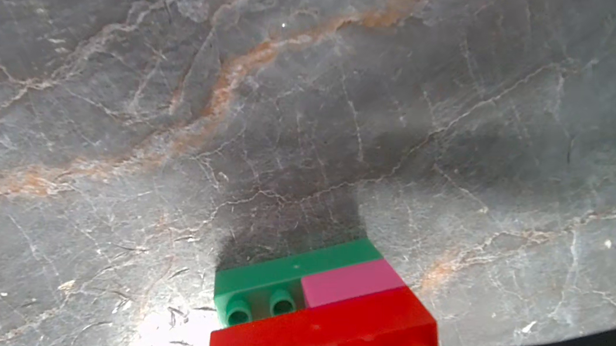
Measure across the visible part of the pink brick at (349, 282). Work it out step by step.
Actual size ≈ 3.3 cm
Edges: (304, 293), (395, 272)
Apparent size = sqrt((395 - 304)^2 + (293 - 272)^2) = 93 px
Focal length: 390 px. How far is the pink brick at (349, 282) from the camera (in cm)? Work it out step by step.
Distance = focal length * actual size / apparent size = 390 * 3.3 / 93 = 13.8 cm
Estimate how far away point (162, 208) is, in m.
0.146
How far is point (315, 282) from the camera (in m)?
0.139
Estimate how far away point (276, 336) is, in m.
0.120
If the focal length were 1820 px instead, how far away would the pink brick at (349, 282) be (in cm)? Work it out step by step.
Distance = focal length * actual size / apparent size = 1820 * 3.3 / 93 = 64.6 cm
